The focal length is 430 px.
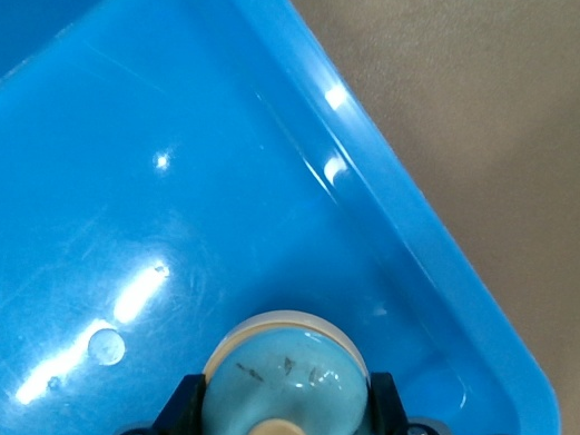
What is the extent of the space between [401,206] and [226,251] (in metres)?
0.073

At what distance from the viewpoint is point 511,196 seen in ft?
0.548

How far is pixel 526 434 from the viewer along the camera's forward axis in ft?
0.463

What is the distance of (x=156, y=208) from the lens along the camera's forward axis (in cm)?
17.4

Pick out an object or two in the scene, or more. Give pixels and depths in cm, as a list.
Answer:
- tray (425, 245): 13.9 cm
- blue bell (283, 396): 12.5 cm

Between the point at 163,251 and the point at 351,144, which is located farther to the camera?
the point at 163,251

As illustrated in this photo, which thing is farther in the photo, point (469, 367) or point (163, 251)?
point (163, 251)

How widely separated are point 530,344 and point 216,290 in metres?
0.131

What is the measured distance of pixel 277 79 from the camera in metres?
0.150

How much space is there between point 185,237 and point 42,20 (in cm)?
9.4

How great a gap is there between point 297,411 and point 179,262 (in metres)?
0.079

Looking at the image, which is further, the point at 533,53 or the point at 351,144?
the point at 533,53

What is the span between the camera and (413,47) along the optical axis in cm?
16.6

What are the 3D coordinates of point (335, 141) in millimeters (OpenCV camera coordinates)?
(15, -24, 140)

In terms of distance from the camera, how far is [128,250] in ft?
0.578

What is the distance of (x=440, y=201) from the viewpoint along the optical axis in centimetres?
16.9

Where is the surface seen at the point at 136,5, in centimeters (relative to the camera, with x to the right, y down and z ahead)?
(-5.8, -8.0, 16.9)

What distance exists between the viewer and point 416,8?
0.542ft
